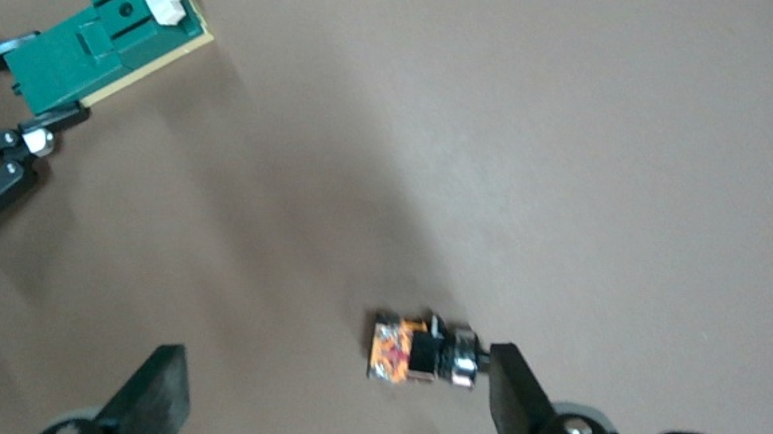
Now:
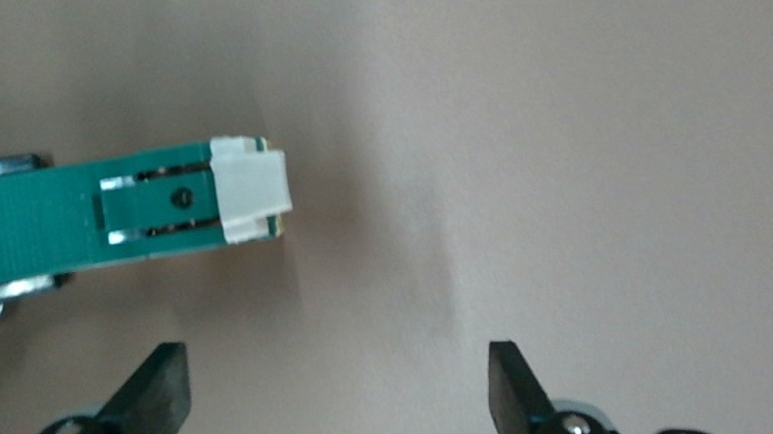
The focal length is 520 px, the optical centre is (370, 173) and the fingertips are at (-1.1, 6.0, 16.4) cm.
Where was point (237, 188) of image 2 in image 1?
out of view
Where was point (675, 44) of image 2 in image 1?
out of view
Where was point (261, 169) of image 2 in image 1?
out of view
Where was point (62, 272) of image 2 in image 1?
[78, 97]
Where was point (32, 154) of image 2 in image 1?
[34, 31]
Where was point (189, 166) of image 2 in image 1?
out of view
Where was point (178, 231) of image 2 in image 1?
[130, 30]
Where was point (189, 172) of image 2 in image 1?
out of view
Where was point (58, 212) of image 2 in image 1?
[60, 55]
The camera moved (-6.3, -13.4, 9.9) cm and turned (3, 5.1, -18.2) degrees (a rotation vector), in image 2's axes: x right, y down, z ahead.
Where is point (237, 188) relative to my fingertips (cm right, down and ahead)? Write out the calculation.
Same point in image 1: out of view, so can't triangulate
Depth by eye ≈ 19.1 cm
Right of the camera = (x - centre x) · depth / focal length = (237 - 370) · 19.1 / 520 = -4.9 cm
Down from the camera = (y - centre y) · depth / focal length = (188 - 173) · 19.1 / 520 = 0.6 cm
From the fingertips = (right, down, depth) - fingertips = (-4.9, 0.6, 19.1) - (-1.1, 6.0, 16.4) = (-3.8, -5.4, 2.7) cm
Between the fingers? no
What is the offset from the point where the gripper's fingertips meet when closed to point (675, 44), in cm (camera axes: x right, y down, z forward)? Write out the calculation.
Same point in image 1: out of view, so can't triangulate
Depth by eye ≈ 25.7 cm
Right of the camera ≈ 15.3 cm
Down from the camera ≈ -6.4 cm
From the fingertips = (right, down, depth) - fingertips = (15.3, -6.4, 25.7) - (-1.1, 6.0, 16.4) = (16.4, -12.4, 9.3) cm
Between the fingers? no
